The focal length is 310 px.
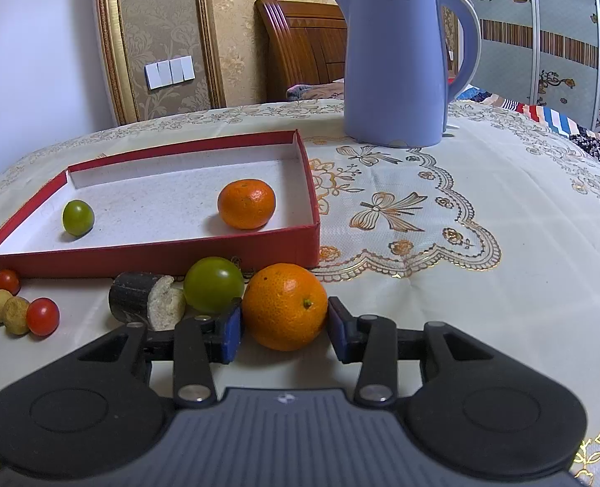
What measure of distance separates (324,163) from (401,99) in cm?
13.5

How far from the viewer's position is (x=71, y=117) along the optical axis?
0.761m

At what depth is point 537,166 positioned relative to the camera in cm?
32.2

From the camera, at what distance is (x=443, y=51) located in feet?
1.062

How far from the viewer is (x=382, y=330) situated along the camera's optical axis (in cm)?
9.0

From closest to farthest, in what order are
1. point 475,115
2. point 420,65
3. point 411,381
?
point 411,381, point 420,65, point 475,115

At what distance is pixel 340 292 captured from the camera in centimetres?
18.4

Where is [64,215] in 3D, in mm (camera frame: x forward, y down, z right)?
(232, -24, -224)

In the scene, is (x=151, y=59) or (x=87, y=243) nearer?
(x=87, y=243)

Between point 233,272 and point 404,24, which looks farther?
point 404,24

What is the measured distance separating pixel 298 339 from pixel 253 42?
4.234 ft

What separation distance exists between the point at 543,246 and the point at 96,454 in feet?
0.943

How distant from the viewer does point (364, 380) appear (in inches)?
2.52

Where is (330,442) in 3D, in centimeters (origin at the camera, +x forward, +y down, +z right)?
(4.6, 3.5, 0.6)

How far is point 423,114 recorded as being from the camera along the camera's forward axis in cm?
35.4

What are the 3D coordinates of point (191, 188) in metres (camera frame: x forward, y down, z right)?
(0.303, -0.057, -0.112)

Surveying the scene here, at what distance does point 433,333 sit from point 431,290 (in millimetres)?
101

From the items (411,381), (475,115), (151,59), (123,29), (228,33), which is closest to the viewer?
(411,381)

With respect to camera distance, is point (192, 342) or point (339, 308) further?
point (339, 308)

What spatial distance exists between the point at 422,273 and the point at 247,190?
136 mm

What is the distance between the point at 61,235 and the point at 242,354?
24.8 centimetres

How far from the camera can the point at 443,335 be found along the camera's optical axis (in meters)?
0.082

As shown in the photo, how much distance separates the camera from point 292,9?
1.046m
